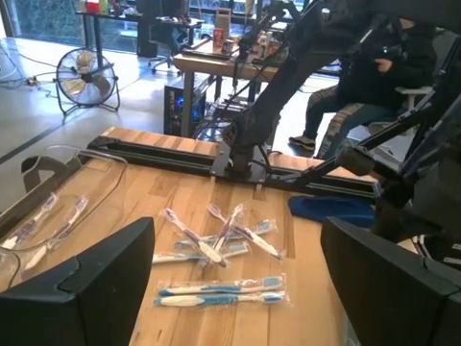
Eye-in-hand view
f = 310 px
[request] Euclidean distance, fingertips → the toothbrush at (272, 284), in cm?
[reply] 40.6 cm
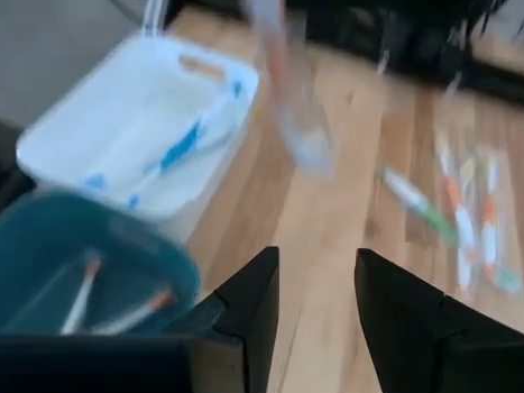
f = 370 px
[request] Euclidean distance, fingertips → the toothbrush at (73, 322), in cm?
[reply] 24.6 cm
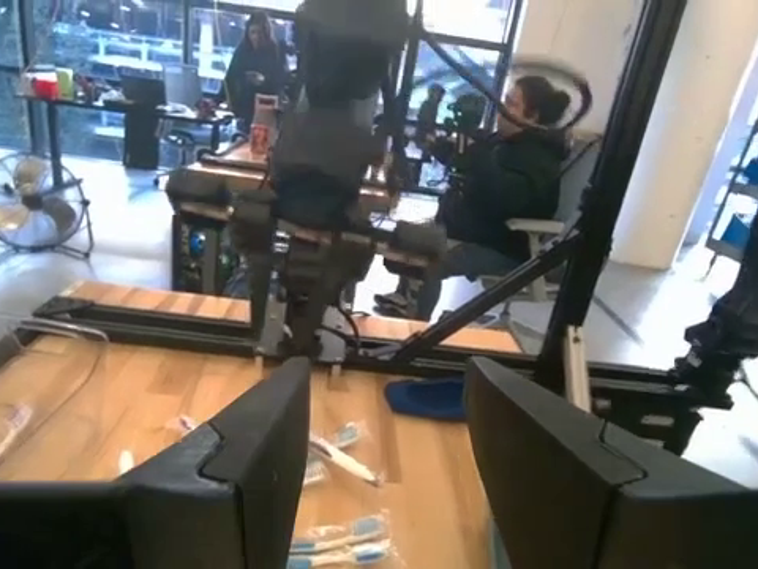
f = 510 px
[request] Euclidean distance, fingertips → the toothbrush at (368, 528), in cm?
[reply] 41.4 cm
